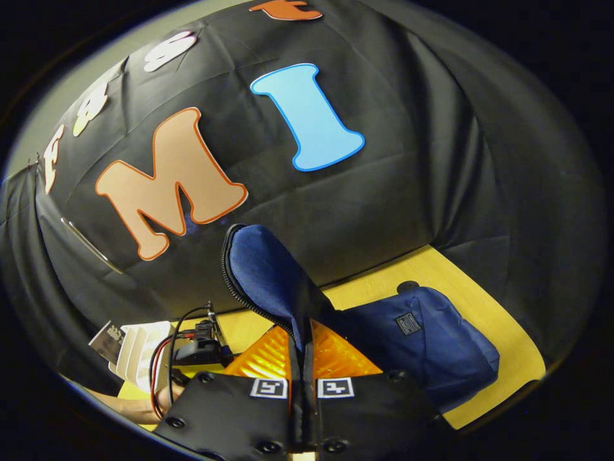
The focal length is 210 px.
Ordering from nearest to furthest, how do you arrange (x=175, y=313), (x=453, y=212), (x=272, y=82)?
(x=272, y=82), (x=453, y=212), (x=175, y=313)

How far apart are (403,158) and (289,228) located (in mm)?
318

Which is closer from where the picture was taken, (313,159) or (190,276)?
(313,159)

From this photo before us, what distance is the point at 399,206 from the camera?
0.454 metres

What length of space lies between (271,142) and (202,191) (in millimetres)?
188

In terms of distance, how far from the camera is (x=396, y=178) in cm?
42.0

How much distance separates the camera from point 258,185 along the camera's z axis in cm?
40.7

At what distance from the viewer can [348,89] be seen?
333mm

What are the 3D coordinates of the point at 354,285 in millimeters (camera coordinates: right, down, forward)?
(128, 167, 524)

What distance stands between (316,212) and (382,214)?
15.8 centimetres

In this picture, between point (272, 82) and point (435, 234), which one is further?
point (435, 234)

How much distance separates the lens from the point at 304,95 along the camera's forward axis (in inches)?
13.24

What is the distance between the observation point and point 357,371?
75mm

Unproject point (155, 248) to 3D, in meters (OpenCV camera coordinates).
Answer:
(-0.407, 0.052, 0.441)

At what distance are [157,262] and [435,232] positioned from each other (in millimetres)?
795

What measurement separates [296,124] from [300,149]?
61mm

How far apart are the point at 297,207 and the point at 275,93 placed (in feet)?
0.938

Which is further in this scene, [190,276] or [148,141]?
[190,276]

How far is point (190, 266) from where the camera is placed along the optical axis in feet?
1.591

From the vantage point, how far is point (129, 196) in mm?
365

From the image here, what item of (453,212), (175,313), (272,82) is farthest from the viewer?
(175,313)

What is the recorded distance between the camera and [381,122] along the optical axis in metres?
0.364

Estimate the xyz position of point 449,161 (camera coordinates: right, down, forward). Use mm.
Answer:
(357, -199, 394)
